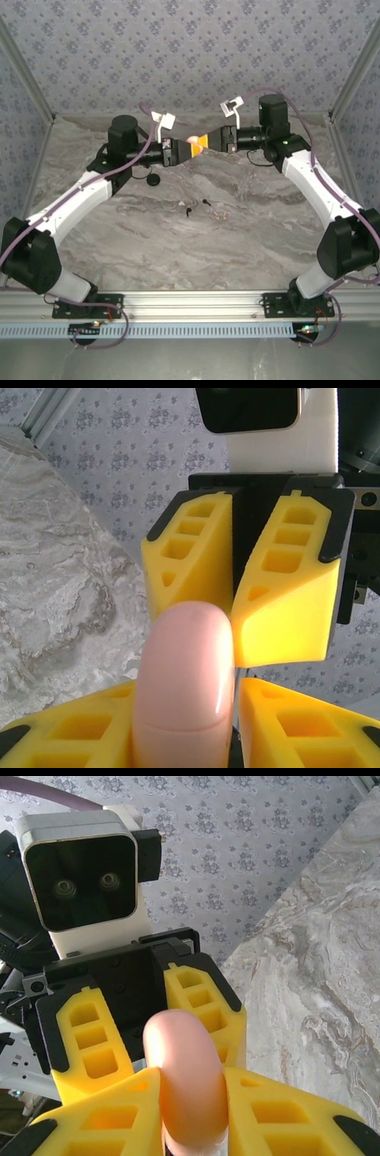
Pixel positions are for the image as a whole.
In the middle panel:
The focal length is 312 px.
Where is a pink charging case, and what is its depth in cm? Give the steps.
Location: (185, 681)
Opposite edges: (136, 684), (234, 684)
Size in the image = 234 - 136 = 98 px
Physical size ~ 2.0 cm
Depth = focal length * physical size / size in the image = 312 * 2.0 / 98 = 6.4 cm
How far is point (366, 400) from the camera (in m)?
0.16
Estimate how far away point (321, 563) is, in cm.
8.5
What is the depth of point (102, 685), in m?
0.45
